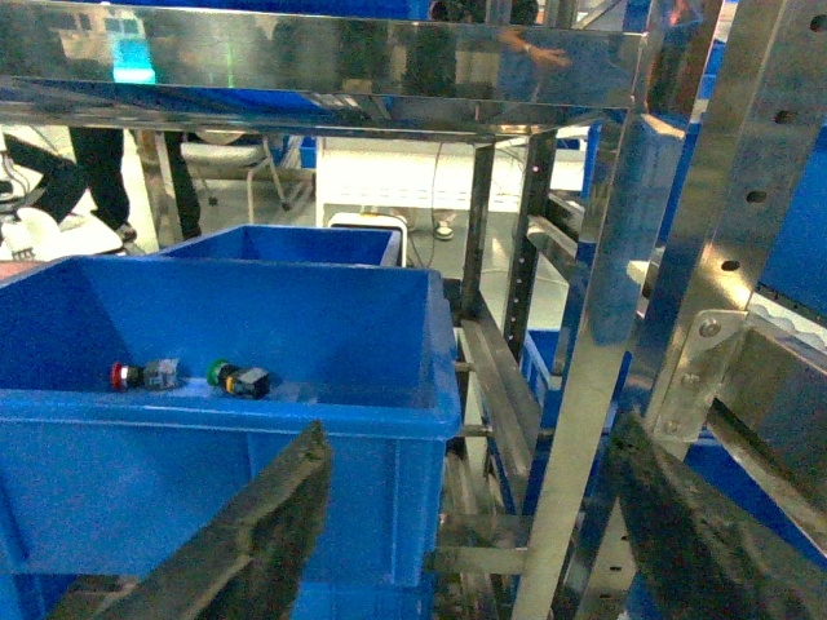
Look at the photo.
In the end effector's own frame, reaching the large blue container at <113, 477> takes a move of 229 millimetres to the left, 208 millimetres down and 178 millimetres forward.
